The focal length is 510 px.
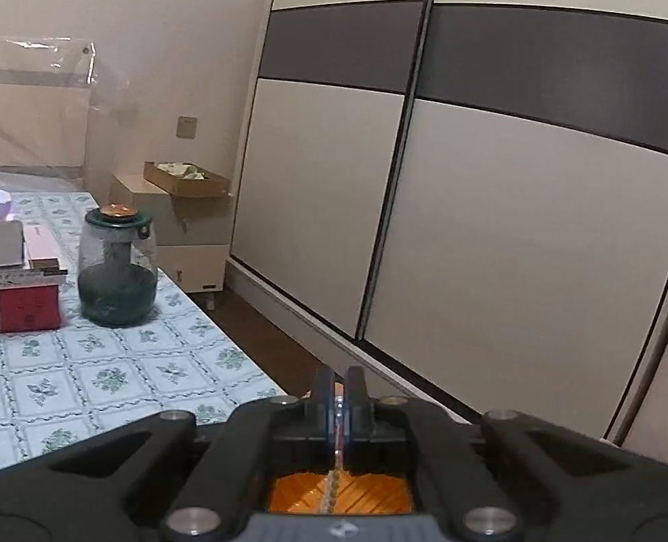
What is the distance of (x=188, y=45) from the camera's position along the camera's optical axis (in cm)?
179.6

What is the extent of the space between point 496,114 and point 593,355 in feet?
2.11

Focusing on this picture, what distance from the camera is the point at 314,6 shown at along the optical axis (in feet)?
5.53

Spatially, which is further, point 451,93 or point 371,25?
point 371,25

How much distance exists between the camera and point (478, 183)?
1.26 metres

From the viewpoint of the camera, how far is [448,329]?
54.15 inches

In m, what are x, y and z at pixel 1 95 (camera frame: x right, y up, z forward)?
(-1.119, 0.578, 1.353)

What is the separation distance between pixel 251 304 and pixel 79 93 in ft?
3.48

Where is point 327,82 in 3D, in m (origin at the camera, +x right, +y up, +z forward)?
(-0.024, 0.650, 1.666)

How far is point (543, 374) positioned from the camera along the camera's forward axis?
3.807 ft

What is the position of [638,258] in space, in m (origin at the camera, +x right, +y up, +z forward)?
(0.658, 0.021, 0.954)

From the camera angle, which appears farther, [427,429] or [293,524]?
[427,429]

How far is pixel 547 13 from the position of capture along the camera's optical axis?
1.05 meters

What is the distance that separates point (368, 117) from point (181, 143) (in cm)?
85.0

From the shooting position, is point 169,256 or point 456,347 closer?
point 456,347

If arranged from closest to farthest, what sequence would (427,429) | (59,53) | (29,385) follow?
(427,429), (29,385), (59,53)

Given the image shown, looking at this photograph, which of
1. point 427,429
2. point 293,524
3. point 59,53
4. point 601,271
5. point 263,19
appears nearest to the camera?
point 293,524

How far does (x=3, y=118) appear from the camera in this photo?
1380 mm

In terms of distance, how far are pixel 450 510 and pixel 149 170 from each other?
190.1 centimetres

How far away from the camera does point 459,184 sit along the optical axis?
1308 mm

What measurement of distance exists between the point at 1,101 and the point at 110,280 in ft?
3.96

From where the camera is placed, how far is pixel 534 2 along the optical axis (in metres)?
1.07

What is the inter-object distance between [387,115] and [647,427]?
1125 mm
